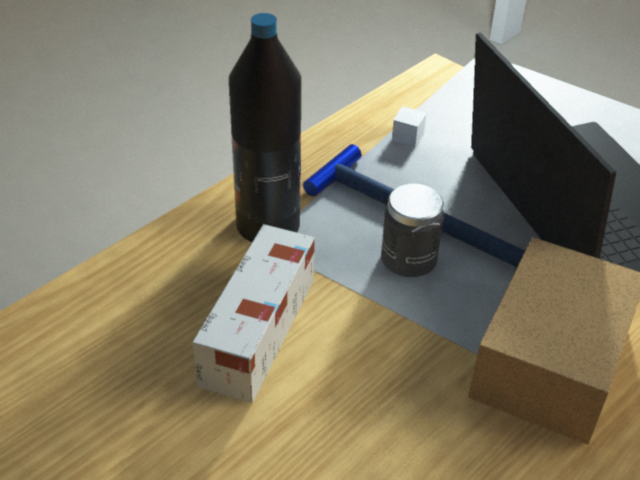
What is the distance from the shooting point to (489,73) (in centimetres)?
121.4

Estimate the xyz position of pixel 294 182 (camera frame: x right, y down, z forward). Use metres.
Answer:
(-0.033, -0.074, 1.151)

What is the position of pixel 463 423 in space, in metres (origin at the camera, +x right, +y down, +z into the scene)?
(0.159, 0.204, 0.993)

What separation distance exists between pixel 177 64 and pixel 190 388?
81.39 inches

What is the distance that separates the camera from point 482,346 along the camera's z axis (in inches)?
37.62

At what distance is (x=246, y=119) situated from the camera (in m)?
1.07

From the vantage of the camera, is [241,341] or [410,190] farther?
[410,190]

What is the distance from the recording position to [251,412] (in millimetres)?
998

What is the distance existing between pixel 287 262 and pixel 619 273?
38.8 cm

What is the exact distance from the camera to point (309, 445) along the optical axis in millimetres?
967

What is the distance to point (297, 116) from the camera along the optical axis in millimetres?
1089

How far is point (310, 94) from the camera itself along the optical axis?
2811mm

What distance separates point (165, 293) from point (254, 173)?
189 mm

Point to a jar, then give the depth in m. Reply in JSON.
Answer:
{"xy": [412, 230], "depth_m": 1.100}

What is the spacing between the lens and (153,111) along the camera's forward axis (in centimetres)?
272.2

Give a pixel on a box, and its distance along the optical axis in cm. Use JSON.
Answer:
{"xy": [254, 314], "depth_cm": 100.1}

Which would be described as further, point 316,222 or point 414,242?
point 316,222

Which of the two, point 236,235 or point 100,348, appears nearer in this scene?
point 100,348

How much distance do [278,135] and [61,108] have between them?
5.968ft
